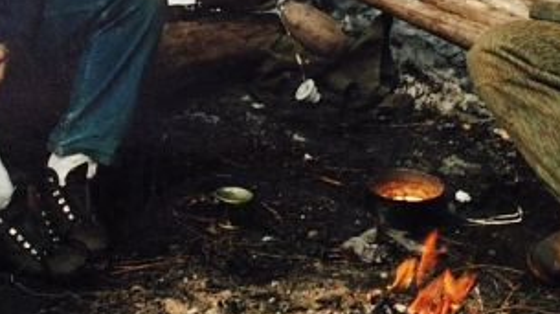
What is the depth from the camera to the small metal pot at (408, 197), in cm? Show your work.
Opposite edges: (369, 195), (447, 195)
Real size across the view ≈ 26.9 cm
Apparent size = 447 - 369 = 78 px
Focal length ≈ 1330 px
Depth = focal length × real size / apparent size = 1330 × 26.9 / 78 = 458.7 cm
